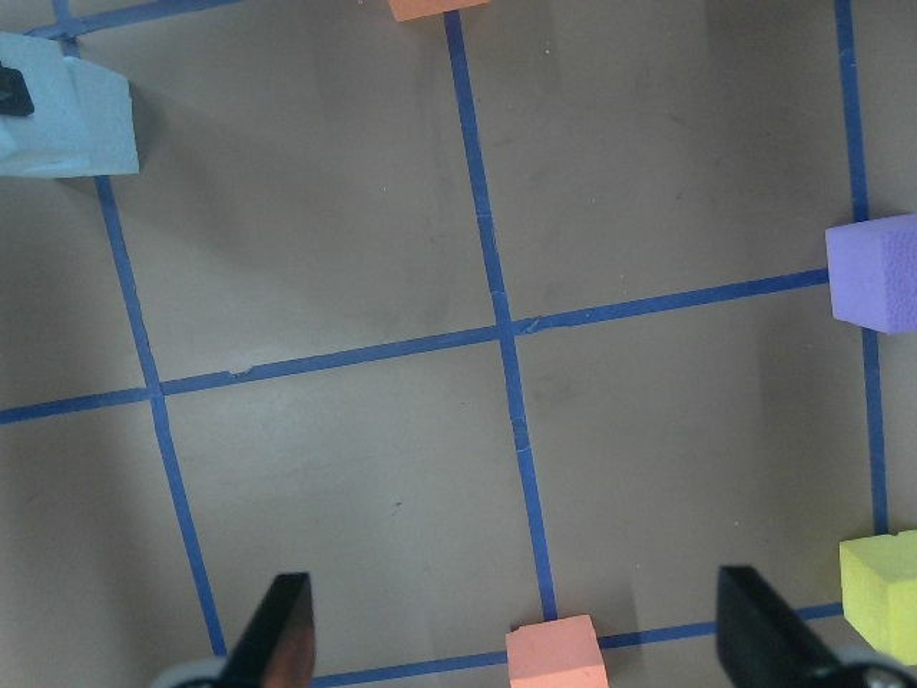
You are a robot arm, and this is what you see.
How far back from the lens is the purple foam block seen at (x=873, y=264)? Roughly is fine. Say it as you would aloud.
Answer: thirty-eight centimetres
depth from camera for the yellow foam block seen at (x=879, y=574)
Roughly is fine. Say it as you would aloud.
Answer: forty-two centimetres
